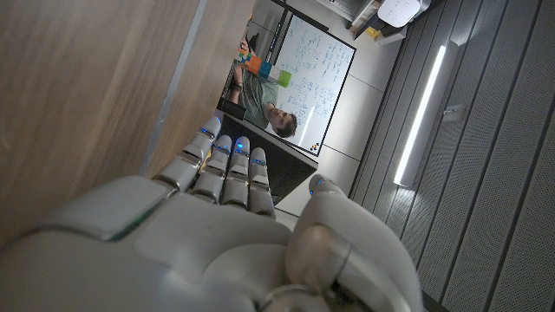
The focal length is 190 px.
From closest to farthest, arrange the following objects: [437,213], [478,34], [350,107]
[437,213], [478,34], [350,107]

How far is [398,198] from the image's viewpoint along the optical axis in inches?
65.88

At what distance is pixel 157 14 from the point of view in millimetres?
151

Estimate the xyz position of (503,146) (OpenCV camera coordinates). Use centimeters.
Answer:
(130.3, -8.5, 112.3)

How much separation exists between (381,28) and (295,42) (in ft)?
3.40

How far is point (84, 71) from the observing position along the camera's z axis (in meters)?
0.11

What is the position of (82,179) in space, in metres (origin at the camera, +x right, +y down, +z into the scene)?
(-0.138, 0.011, 0.135)

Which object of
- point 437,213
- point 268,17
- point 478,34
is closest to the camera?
point 437,213

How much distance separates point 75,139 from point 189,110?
0.19m

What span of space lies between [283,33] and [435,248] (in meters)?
2.22

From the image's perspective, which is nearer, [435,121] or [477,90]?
[477,90]

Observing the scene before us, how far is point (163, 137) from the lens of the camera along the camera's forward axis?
242 mm

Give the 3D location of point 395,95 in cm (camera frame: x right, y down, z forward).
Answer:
(130.7, -69.8, 217.0)

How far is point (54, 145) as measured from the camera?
0.11 metres

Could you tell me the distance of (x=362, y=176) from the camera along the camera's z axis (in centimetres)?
223.0

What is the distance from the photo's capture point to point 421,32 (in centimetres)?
213.1

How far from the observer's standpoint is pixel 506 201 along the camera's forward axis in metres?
1.03

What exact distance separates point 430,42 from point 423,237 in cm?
179.5

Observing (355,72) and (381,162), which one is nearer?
(381,162)

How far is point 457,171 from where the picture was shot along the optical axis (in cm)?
130.9

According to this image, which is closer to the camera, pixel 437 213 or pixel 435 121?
pixel 437 213

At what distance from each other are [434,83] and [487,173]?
81.3 cm

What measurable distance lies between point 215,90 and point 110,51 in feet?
0.99
